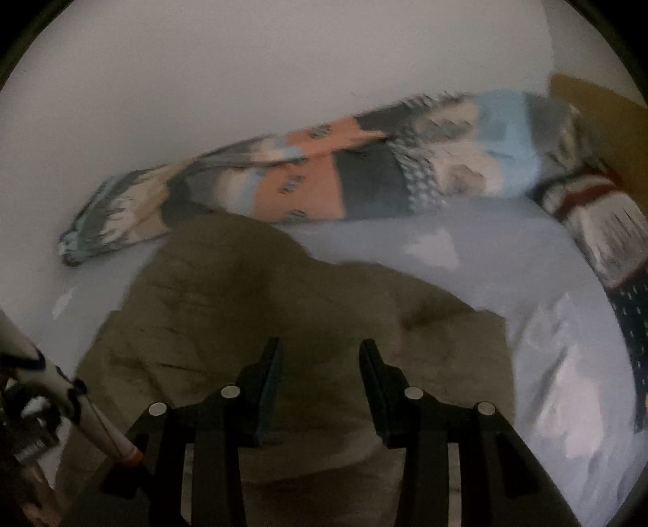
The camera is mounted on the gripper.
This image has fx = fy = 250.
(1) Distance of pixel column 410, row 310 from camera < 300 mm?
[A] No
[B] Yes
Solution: [B]
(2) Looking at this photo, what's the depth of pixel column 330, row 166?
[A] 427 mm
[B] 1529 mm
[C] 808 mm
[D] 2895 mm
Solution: [A]
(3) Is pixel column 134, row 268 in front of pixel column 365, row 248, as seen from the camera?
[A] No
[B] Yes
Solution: [A]
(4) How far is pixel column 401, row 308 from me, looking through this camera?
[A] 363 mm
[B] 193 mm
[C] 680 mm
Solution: [B]
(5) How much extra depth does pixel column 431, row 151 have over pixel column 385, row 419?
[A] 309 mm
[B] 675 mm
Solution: [A]
